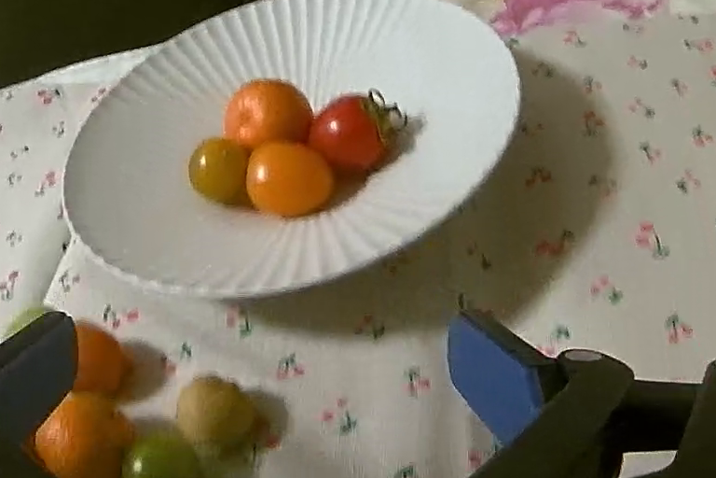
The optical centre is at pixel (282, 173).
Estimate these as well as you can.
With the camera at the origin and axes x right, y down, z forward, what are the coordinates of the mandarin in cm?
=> (0.3, -2.1, 31.3)
